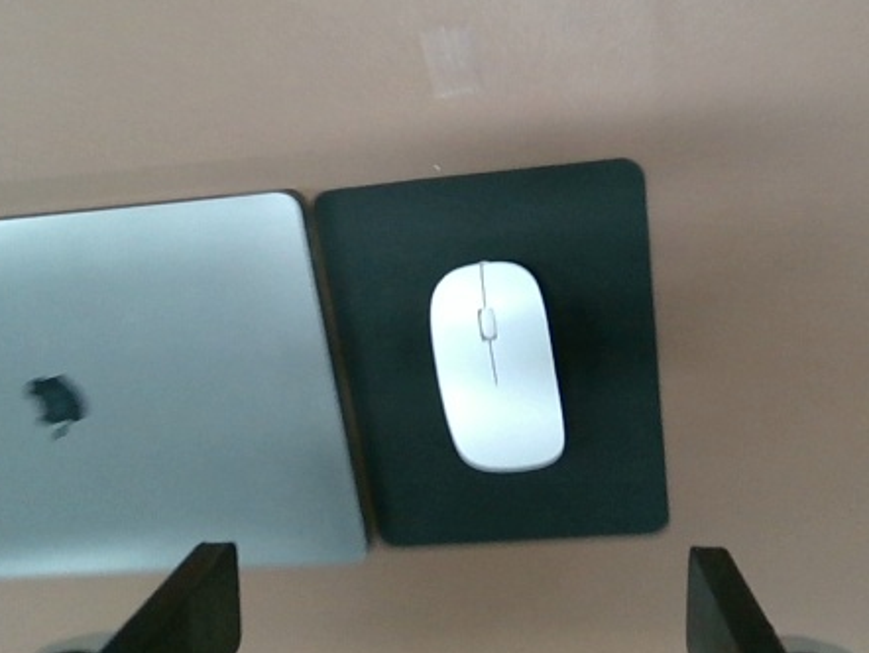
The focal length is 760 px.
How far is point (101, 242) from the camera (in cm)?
37.6
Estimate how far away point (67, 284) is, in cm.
38.4
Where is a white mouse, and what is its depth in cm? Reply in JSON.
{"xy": [488, 311], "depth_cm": 37.1}
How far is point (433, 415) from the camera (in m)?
0.405
